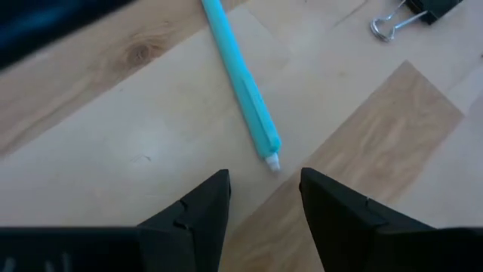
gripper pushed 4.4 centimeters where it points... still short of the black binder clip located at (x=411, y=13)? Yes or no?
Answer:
yes
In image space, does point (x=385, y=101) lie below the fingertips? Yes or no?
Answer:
no
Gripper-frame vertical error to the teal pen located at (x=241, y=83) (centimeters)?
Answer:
up: 4.0 centimeters
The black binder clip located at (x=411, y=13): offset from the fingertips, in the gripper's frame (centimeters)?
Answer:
right: 9.7 centimeters, then up: 7.7 centimeters, then forward: 7.6 centimeters
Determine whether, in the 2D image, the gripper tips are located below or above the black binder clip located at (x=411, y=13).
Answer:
below
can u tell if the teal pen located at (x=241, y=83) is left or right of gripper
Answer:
left
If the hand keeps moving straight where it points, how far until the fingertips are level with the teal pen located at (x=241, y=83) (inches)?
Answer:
0.9 inches
